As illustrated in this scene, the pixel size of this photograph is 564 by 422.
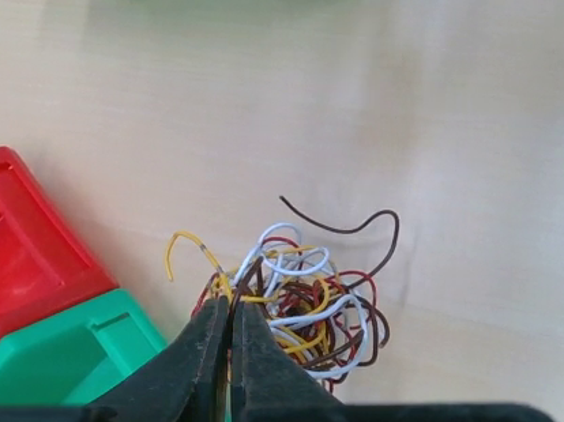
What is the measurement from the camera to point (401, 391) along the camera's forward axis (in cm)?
25.7

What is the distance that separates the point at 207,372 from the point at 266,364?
1.1 cm

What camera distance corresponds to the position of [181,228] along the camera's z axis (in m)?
0.305

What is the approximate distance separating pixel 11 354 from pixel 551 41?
300 mm

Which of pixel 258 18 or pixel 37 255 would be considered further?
pixel 258 18

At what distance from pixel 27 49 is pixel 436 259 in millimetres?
301

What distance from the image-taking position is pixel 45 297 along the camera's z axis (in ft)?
0.821

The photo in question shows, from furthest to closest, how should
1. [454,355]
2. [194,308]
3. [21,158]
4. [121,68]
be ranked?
[121,68]
[21,158]
[194,308]
[454,355]

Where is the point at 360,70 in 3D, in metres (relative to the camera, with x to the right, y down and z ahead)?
(0.043, -0.077, 0.302)

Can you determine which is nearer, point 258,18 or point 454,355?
point 454,355

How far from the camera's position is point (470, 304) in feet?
0.852

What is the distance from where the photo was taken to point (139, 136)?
1.071 ft

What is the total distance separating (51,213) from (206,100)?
0.364 ft

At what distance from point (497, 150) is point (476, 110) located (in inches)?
0.93

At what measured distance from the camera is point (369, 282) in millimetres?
271

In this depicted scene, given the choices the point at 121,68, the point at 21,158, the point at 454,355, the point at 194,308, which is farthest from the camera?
the point at 121,68

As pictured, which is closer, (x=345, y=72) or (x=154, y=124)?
(x=345, y=72)

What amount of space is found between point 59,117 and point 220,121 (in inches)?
4.45

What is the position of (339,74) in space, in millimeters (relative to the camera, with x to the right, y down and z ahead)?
(32, -75, 304)

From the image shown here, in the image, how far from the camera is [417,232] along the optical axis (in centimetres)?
27.4

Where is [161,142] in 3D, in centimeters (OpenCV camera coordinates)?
(-7.3, -4.1, 32.2)

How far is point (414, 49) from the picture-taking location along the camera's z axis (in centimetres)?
29.7

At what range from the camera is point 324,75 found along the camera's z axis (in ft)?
1.004
